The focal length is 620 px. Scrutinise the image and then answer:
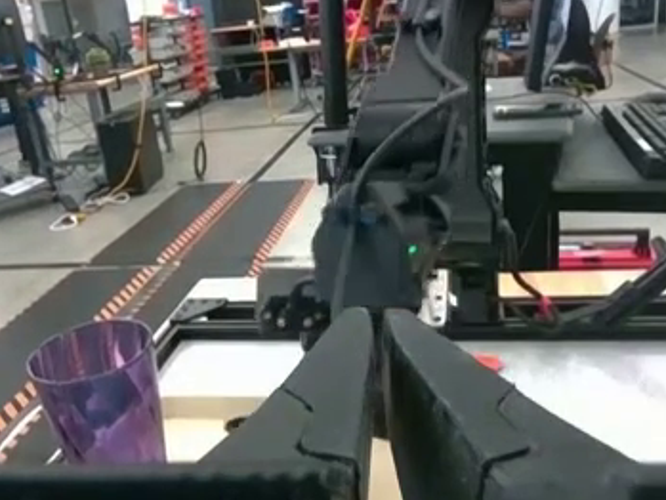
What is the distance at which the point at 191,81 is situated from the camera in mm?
5472

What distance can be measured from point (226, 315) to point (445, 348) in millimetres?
781

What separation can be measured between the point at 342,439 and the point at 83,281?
10.548ft

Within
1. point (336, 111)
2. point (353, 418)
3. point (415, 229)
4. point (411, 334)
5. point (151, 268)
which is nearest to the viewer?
point (353, 418)

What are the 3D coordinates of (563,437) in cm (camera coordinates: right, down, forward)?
(2.3, 1.9, 6.4)

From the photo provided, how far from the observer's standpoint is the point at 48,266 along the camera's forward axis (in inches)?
128.62

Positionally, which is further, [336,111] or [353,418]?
[336,111]

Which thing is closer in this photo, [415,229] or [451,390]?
[451,390]

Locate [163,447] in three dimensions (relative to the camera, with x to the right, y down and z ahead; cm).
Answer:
(-13.3, 15.3, 48.3)

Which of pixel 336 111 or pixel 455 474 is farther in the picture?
pixel 336 111

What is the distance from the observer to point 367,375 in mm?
80

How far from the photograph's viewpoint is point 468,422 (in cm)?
6.7

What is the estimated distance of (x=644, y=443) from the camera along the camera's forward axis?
587 mm

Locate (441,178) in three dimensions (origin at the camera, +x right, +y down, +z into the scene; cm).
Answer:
(7.2, -4.8, 41.2)

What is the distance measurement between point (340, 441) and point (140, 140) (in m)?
4.360

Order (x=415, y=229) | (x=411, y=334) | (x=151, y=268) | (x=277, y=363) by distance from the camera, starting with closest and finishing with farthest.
(x=411, y=334) < (x=415, y=229) < (x=277, y=363) < (x=151, y=268)

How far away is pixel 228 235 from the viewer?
131.74 inches

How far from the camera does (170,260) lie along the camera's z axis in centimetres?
311.9

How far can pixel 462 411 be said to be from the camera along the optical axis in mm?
69

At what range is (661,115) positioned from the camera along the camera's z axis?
113.0 centimetres

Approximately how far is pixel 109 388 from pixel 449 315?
0.487m
